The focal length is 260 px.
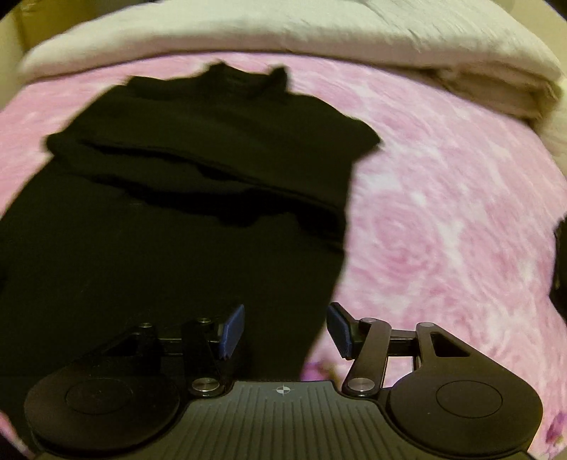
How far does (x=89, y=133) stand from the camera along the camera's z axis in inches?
11.12

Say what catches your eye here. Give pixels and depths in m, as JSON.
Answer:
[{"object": "folded cream blanket", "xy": [319, 35], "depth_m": 0.442}, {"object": "bedspread", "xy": [443, 212], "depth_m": 0.289}]

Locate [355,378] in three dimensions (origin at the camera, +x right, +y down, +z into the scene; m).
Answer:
(0.018, 0.034, 0.061)

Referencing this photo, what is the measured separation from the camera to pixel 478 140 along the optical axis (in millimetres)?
394

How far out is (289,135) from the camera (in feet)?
0.947

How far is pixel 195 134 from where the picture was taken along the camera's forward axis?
0.279m

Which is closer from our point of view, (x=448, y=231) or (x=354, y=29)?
(x=448, y=231)

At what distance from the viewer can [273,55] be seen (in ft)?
1.506

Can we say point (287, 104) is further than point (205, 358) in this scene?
Yes

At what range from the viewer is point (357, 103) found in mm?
383

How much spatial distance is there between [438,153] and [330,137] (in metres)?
0.196

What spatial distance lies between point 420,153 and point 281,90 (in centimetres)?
22.9

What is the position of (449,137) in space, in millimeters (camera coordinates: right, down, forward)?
(293, -198, 377)

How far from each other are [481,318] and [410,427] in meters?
0.265

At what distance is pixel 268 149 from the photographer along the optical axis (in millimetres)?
274

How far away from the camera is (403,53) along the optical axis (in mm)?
430

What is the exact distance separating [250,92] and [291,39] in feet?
0.836
